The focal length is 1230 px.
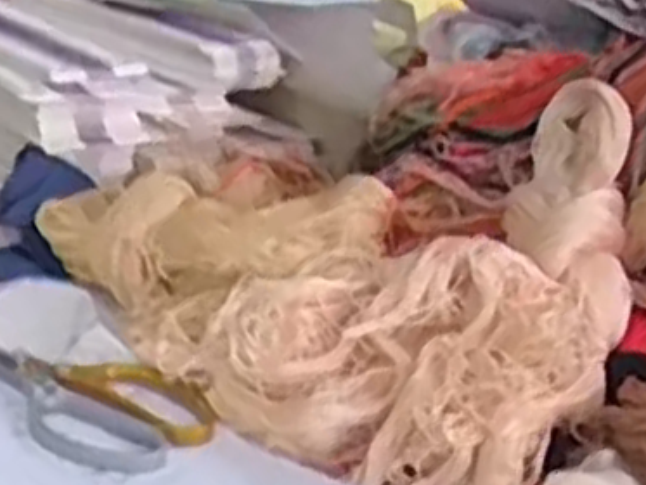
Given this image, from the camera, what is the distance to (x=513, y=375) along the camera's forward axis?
25.93 inches

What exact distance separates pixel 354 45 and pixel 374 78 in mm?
42

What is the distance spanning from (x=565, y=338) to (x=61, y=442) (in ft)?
0.94

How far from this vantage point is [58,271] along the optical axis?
0.92m

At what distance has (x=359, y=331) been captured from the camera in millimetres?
717

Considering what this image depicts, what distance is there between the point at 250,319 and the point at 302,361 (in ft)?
0.14

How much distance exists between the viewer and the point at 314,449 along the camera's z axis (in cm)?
68.7

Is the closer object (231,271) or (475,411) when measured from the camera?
(475,411)

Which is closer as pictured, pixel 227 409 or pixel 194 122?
pixel 227 409

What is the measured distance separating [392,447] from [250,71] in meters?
0.44

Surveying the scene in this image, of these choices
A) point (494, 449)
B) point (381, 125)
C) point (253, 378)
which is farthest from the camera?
point (381, 125)

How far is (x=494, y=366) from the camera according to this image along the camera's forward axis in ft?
2.18

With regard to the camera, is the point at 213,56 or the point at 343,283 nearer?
the point at 343,283

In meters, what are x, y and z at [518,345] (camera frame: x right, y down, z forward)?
(0.107, 0.057, 0.672)

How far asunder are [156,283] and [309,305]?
13.0 cm

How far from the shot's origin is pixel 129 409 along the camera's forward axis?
2.356 feet

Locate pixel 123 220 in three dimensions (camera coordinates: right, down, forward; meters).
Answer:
(-0.135, -0.015, 0.844)

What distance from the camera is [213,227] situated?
821mm

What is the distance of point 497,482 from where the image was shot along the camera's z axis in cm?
62.1

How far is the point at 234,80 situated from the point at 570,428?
1.532 feet

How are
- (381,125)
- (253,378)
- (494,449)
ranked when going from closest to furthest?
(494,449)
(253,378)
(381,125)

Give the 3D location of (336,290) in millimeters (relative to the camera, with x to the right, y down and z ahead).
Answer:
(8, 29, 747)

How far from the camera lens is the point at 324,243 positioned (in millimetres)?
786
